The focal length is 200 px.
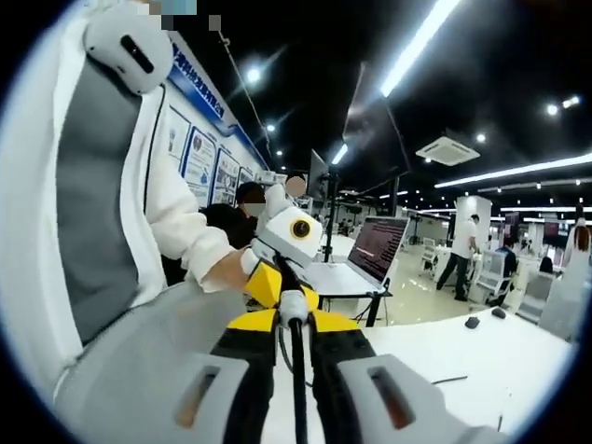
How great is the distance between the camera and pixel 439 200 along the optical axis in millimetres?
4829

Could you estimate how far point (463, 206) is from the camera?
4.393m

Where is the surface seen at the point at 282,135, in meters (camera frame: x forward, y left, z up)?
(3.872, 0.276, 1.821)

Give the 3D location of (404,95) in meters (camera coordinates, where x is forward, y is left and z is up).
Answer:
(1.834, -1.366, 1.607)

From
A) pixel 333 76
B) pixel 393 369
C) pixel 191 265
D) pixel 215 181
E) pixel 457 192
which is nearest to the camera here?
pixel 393 369

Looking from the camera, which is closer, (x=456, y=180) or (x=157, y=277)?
(x=157, y=277)

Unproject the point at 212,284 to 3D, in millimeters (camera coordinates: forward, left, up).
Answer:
(305, 144, -106)

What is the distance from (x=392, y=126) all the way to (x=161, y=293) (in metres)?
0.613

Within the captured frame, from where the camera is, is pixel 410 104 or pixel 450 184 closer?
pixel 410 104

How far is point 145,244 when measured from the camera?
0.202 metres

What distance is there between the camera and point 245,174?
12.323 ft

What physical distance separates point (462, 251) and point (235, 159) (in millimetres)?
4320

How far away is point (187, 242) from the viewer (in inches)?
12.52

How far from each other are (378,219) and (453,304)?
3002 millimetres

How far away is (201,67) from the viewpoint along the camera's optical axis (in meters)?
1.499

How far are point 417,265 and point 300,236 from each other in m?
5.553

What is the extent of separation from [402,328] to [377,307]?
167mm

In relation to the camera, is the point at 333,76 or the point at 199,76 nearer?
the point at 199,76

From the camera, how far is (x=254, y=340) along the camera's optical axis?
72 mm

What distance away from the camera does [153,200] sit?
10.82 inches

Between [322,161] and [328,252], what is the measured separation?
787 millimetres

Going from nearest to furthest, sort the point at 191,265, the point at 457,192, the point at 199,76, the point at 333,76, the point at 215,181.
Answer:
1. the point at 191,265
2. the point at 199,76
3. the point at 333,76
4. the point at 215,181
5. the point at 457,192

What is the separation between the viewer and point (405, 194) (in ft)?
17.073
